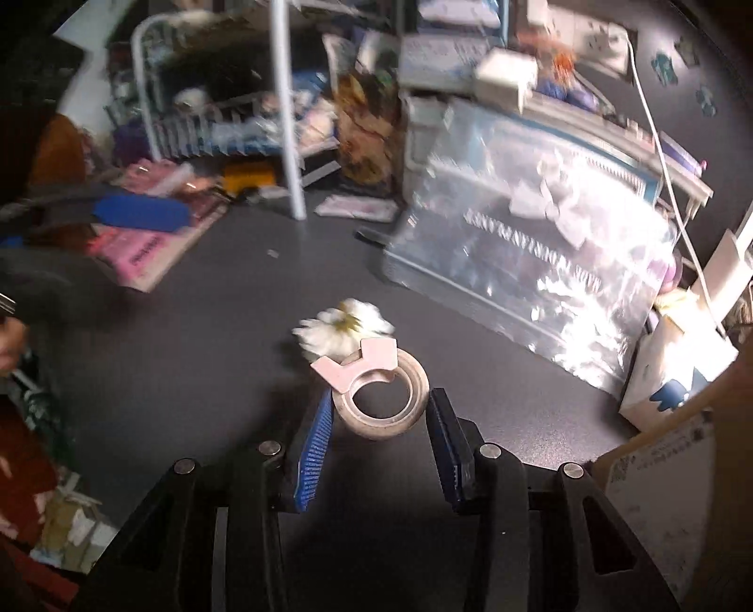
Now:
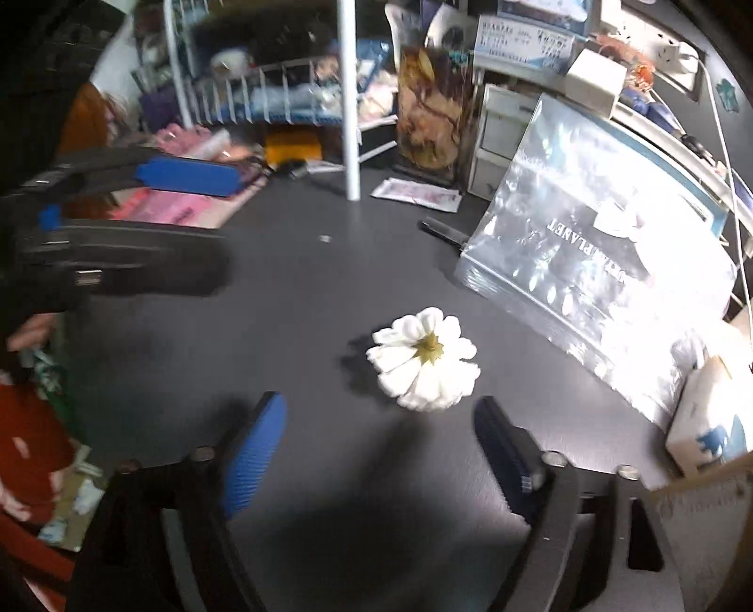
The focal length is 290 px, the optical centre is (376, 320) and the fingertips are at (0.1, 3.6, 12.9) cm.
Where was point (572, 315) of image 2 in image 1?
[497, 296]
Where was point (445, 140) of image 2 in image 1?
[379, 156]
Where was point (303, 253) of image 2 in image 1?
[253, 271]
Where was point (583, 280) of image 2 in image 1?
[506, 263]
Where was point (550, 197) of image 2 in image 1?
[466, 191]
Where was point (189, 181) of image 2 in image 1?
[138, 216]
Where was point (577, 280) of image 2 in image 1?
[499, 263]
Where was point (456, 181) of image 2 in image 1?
[394, 193]
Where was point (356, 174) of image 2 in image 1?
[299, 195]
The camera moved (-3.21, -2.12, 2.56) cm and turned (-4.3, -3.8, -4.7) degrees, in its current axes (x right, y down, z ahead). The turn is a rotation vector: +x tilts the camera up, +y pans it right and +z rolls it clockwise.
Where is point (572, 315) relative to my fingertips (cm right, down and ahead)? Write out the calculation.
Match in image 1: (497, 296)
Lens distortion: too large to triangulate
Depth ≈ 17.0 cm
Right of the camera ≈ 13.8 cm
Down from the camera ≈ -0.4 cm
From the fingertips = (right, down, depth) - fingertips = (13.8, -0.4, 17.0) - (0.1, 3.6, 12.9) = (13.7, -4.0, 4.1) cm
Between the fingers? no
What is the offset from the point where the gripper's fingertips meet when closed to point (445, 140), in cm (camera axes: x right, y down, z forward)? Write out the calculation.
Match in image 1: (379, 156)
Lens distortion: too large to triangulate
Depth ≈ 25.4 cm
Right of the camera ≈ 7.2 cm
Down from the camera ≈ -18.8 cm
From the fingertips = (right, down, depth) - fingertips = (7.2, -18.8, 25.4) - (0.1, 3.6, 12.9) = (7.1, -22.4, 12.5) cm
Between the fingers? no
